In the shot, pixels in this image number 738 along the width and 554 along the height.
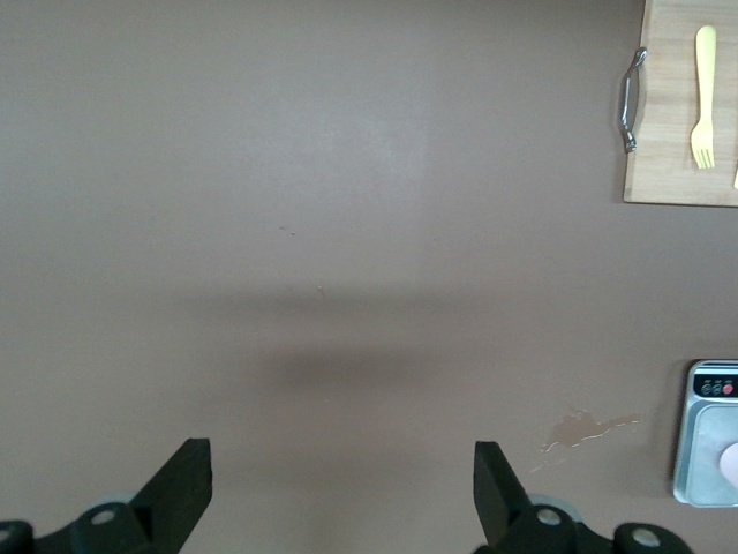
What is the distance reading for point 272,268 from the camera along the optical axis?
1.756 ft

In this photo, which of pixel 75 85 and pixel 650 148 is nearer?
pixel 75 85

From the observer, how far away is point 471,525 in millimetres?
614

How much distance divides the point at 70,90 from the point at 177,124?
11.7 centimetres

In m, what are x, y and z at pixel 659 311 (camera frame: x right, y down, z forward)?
(0.371, 0.038, 0.575)

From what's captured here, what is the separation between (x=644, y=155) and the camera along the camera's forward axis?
20.91 inches

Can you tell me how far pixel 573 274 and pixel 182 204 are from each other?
1.579 ft

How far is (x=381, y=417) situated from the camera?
57.8 centimetres

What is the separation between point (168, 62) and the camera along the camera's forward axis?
489 millimetres

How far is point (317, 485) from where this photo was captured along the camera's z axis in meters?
0.590

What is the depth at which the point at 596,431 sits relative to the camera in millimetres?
600

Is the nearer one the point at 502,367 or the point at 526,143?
the point at 526,143

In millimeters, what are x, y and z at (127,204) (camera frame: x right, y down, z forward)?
(-283, -89, 513)

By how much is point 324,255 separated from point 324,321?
0.081 metres

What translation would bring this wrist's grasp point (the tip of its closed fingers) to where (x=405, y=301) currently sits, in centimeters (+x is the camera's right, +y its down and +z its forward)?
(5.1, -3.8, 38.8)

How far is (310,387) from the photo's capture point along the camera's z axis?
565 millimetres

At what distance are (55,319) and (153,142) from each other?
0.797ft

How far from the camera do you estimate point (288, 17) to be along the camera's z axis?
48.8 centimetres

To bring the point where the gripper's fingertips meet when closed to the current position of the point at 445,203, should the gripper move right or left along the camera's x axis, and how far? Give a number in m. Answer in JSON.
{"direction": "right", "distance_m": 0.098}

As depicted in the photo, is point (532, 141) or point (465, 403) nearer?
point (532, 141)

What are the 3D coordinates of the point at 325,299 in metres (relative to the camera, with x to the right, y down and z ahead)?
(-0.057, 0.021, 0.546)

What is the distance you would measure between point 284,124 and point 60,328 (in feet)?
1.190

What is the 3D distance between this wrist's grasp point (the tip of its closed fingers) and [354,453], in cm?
45.0

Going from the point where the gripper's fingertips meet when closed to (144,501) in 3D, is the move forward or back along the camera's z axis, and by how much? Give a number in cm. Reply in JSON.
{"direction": "back", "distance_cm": 5.0}

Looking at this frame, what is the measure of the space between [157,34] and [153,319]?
32.1cm
